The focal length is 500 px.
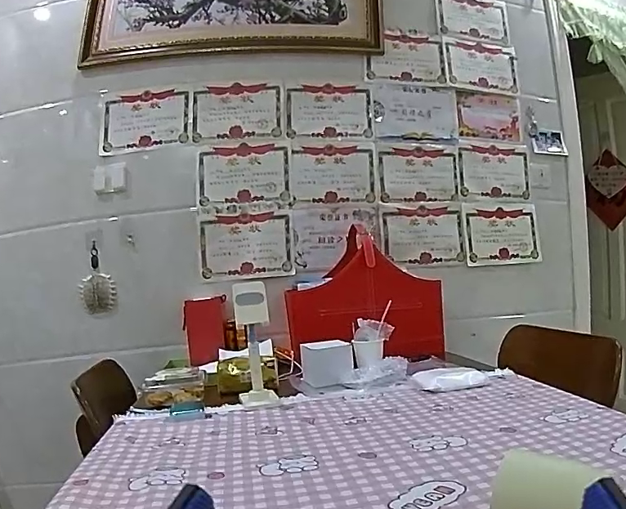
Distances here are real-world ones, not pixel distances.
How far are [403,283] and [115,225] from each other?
0.85 m

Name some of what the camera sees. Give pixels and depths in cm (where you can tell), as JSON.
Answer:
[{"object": "pink checked tablecloth", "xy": [359, 458], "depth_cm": 61.2}, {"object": "red holder", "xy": [364, 307]}]

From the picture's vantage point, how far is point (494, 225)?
158.4 centimetres

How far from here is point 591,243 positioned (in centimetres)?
234.0

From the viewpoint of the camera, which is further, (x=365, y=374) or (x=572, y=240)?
(x=572, y=240)

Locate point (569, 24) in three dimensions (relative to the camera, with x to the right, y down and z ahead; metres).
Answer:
(0.938, -0.958, 1.656)

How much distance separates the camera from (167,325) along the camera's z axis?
1.43 meters

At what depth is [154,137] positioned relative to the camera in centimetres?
144.9

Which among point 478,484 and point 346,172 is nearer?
point 478,484

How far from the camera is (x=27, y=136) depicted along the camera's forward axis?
54.65 inches

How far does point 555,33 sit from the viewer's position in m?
1.66

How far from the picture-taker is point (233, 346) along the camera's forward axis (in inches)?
52.03

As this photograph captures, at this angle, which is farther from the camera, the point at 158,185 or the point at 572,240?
the point at 572,240

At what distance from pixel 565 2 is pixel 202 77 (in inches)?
54.77

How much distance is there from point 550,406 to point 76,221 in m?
1.34

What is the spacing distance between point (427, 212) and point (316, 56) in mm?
613

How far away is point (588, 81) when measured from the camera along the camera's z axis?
7.555 ft

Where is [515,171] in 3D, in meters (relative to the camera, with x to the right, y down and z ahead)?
(0.670, -0.300, 1.607)
